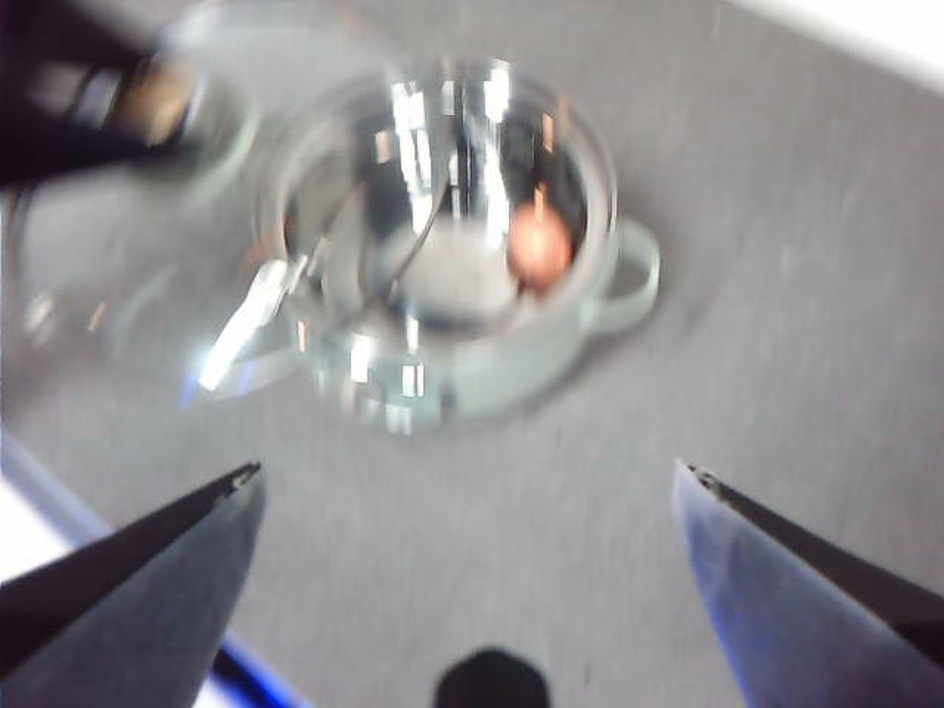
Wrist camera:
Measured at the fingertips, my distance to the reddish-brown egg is 37.3cm.
